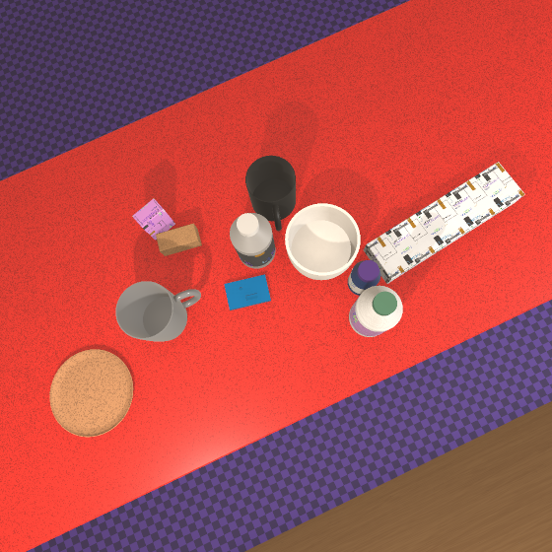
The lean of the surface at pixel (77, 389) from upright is 90°.
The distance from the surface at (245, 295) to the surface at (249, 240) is 12 cm.
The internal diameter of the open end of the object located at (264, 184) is 7 cm.
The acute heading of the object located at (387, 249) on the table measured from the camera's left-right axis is 32°.
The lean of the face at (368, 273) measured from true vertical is 89°.
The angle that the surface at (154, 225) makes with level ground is 89°.
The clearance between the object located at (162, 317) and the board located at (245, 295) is 4 cm.
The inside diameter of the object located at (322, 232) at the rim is 10 cm.
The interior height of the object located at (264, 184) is 8 cm.
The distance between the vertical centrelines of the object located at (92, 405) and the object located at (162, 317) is 16 cm.
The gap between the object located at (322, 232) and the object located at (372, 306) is 5 cm.
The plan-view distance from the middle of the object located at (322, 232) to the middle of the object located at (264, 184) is 12 cm.
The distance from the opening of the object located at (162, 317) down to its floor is 10 cm.
